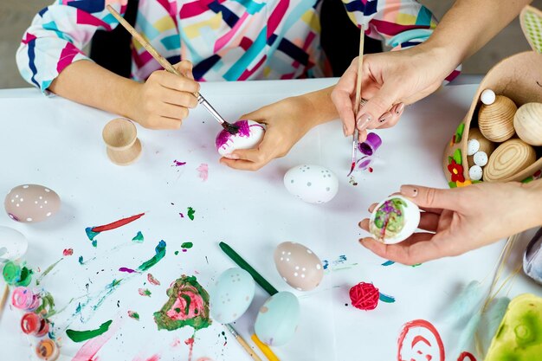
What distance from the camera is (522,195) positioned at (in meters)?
0.65

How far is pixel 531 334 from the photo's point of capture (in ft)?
2.17

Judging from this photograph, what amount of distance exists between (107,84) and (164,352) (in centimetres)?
40

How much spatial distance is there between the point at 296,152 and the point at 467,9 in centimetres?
34

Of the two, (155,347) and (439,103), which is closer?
(155,347)

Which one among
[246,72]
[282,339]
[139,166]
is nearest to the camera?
[282,339]

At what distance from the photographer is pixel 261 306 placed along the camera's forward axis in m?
0.70

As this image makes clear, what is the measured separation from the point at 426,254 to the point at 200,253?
0.97 feet

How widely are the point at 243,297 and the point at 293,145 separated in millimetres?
249

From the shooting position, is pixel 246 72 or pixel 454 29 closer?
pixel 454 29

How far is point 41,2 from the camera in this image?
174cm

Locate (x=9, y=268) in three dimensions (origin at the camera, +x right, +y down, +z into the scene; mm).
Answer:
(-343, 116, 709)

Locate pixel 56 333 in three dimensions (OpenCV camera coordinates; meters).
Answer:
(-0.27, 0.19, 0.69)

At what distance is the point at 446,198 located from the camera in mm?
646

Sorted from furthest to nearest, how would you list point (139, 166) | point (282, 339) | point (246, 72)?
point (246, 72) > point (139, 166) > point (282, 339)

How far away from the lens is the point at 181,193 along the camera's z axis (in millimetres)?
771

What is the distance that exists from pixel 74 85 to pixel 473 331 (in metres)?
0.66

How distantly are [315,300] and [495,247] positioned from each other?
0.26 m

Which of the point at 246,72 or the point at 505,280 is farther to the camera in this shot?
the point at 246,72

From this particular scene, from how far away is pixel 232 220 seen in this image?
0.76m

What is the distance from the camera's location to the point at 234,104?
32.8 inches

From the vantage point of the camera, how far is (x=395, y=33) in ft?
2.94

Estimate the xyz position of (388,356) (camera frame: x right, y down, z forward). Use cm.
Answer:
(15, 22, 68)
